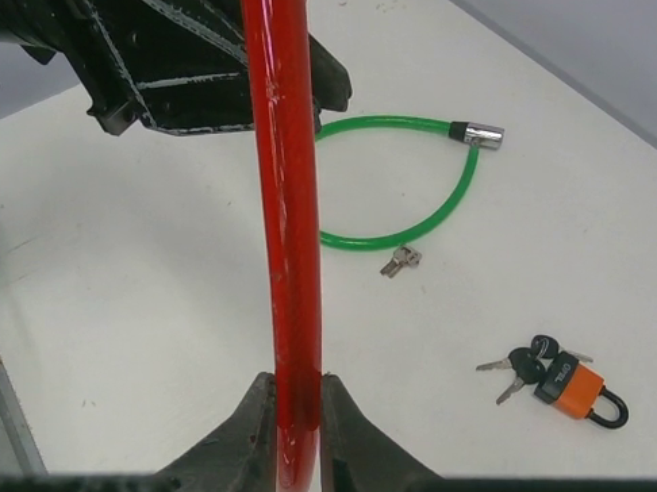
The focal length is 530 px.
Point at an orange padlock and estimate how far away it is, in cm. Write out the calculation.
Position in the image: (569, 388)
Edges: (548, 372), (627, 421)
Apparent size = √((627 − 548)² + (421 − 372)²) = 93 px
Physical size ≈ 7.6 cm
Distance = focal length × physical size ÷ apparent size = 530 × 7.6 ÷ 93 = 43.3 cm
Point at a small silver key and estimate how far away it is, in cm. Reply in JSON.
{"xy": [407, 257], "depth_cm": 52.3}
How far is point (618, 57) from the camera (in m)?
0.591
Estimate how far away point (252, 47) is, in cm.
10.1
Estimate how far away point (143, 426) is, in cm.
45.9
